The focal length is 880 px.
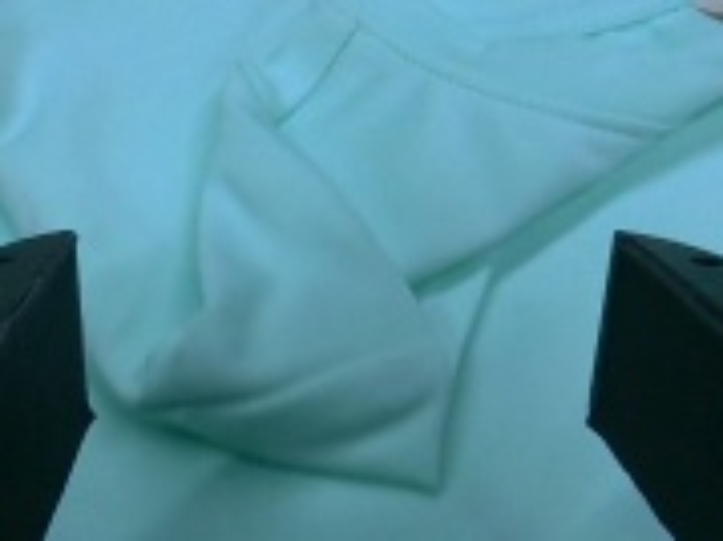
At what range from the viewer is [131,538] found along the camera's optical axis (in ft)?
0.35

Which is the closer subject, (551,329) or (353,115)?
(551,329)

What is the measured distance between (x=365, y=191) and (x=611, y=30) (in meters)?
0.07

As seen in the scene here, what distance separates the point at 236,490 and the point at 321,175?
6.5 cm

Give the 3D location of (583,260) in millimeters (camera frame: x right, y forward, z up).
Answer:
(37, 151, 2)

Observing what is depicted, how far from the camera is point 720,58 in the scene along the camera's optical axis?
18.4cm

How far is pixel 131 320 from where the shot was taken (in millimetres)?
134

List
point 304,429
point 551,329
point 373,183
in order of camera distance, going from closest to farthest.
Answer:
point 304,429
point 551,329
point 373,183

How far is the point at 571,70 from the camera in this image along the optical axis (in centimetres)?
17.9

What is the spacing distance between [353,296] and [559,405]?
0.04m

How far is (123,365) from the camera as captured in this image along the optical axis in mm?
127

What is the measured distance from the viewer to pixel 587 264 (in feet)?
0.49

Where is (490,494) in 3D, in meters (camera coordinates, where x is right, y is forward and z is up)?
(0.016, 0.115, -0.029)

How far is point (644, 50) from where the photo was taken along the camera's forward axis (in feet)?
0.60

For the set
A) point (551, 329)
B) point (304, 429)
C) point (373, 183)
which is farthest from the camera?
point (373, 183)

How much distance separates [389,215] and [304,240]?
0.02 m

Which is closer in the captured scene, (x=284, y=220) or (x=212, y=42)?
(x=284, y=220)

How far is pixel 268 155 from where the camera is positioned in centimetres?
15.9

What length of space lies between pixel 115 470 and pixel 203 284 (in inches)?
1.46

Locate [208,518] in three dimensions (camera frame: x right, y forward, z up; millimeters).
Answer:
(-20, 110, -32)

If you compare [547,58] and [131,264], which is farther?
[547,58]

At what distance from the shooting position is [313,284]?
140 millimetres

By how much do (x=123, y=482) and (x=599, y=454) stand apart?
64 mm
